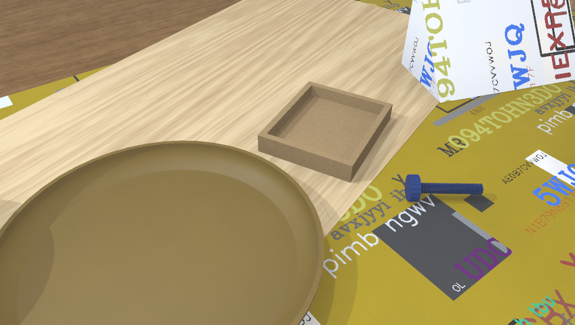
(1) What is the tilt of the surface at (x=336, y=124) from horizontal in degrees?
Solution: 0
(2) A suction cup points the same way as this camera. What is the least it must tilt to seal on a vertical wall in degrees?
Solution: 40
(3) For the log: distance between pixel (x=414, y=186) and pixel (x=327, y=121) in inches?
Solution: 3
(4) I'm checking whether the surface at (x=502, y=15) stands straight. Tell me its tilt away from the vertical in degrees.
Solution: 41
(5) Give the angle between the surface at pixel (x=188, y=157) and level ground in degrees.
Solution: 43
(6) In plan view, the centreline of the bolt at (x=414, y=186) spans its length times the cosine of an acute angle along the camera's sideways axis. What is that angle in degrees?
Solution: 1
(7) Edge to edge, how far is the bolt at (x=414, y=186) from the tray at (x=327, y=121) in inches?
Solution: 1
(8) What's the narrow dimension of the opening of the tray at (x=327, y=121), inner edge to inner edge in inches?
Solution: 2
